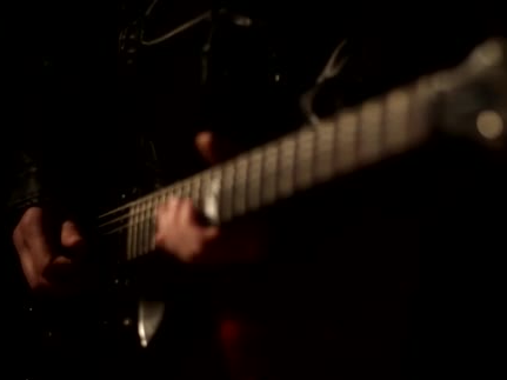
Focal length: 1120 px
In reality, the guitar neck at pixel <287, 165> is 50mm wide.
